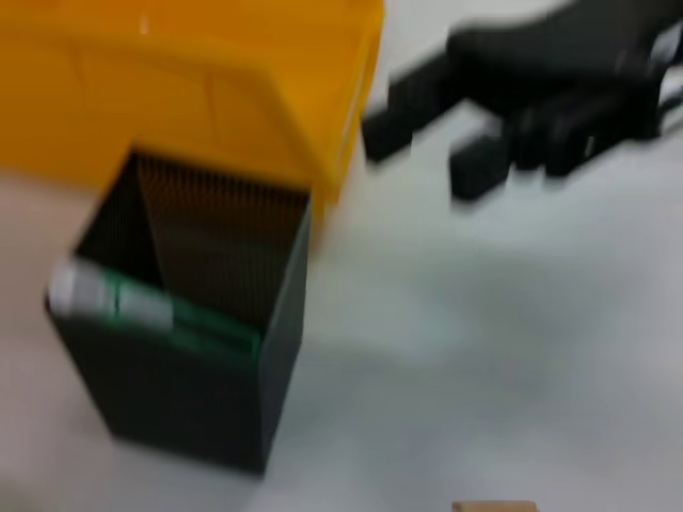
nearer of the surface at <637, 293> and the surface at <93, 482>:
the surface at <93, 482>
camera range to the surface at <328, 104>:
383 mm
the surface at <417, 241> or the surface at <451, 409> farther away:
the surface at <417, 241>
